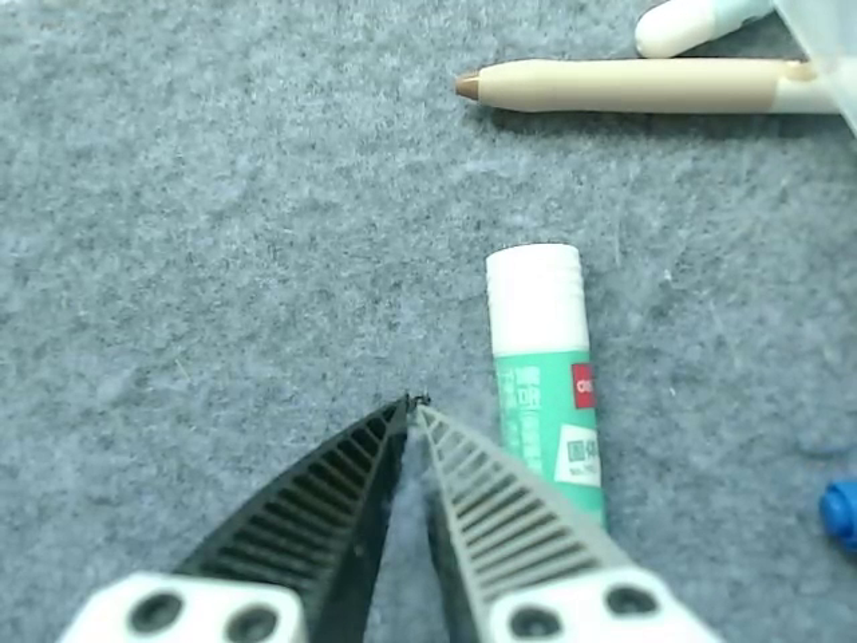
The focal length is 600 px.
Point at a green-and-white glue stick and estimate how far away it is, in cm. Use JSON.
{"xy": [544, 390], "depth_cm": 11.6}
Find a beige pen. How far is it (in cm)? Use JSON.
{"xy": [630, 83], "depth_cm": 13.0}
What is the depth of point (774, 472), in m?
0.124
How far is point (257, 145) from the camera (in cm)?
15.2
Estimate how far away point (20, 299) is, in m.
0.158
